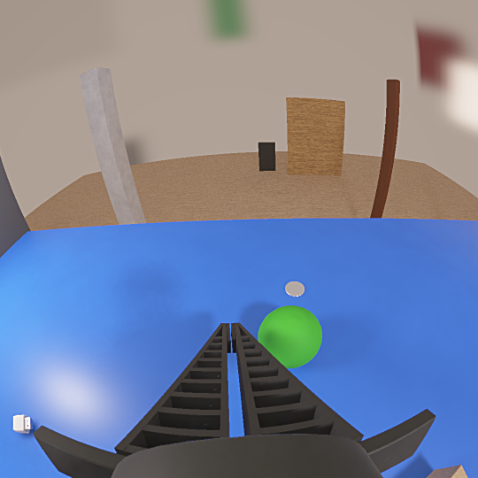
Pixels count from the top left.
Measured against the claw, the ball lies right.
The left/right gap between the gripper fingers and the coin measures 0.08 m to the right.
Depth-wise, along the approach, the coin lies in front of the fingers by 0.10 m.
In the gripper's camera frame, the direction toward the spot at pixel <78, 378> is down.
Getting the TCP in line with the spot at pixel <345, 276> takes 0.16 m to the right and 0.02 m up.
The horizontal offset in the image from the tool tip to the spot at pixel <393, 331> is 0.18 m to the right.
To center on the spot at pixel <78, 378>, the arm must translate left.
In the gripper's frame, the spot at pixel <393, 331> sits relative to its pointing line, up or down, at 0.03 m down.
